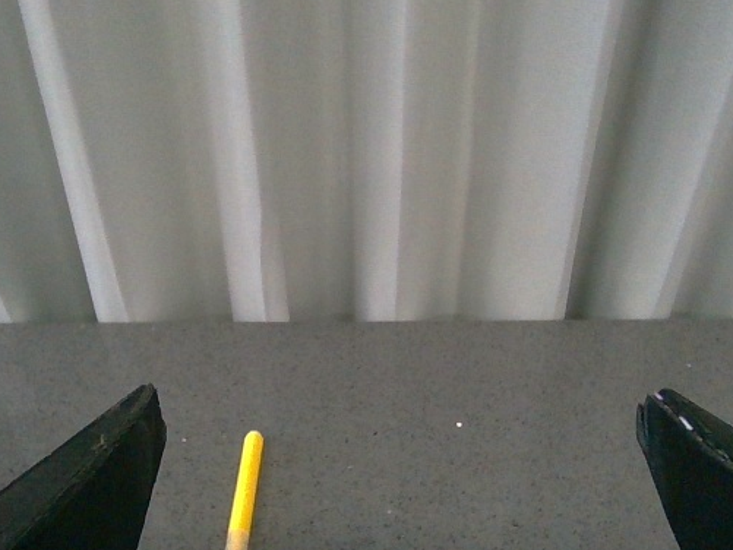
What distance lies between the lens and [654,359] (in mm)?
595

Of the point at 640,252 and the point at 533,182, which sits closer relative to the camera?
the point at 533,182

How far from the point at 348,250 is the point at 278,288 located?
0.090 m

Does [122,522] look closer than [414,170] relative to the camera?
Yes

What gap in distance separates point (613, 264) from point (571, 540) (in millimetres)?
339

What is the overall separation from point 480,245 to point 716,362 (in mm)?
261

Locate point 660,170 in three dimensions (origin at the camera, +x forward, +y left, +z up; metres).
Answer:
(0.581, -0.289, 0.103)

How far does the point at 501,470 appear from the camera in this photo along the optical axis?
46.4cm

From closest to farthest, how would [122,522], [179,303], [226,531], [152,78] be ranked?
[122,522] < [226,531] < [152,78] < [179,303]

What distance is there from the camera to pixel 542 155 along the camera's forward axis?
566mm

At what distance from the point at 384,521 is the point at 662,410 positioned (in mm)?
364

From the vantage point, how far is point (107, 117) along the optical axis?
0.541 meters

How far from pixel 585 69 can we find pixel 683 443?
1.601 ft

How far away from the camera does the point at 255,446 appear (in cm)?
46.9

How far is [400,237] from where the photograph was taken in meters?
0.598

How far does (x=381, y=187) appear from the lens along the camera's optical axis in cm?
58.2

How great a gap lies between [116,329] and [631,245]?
56.9cm

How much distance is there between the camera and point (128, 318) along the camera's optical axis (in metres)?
0.647

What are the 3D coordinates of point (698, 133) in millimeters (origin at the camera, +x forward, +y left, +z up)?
(546, -307, 131)

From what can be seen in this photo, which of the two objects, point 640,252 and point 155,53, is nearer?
point 155,53

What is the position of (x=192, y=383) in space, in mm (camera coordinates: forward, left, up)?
(557, 169, -105)

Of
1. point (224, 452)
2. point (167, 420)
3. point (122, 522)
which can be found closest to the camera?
point (122, 522)

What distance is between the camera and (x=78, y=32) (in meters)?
0.496
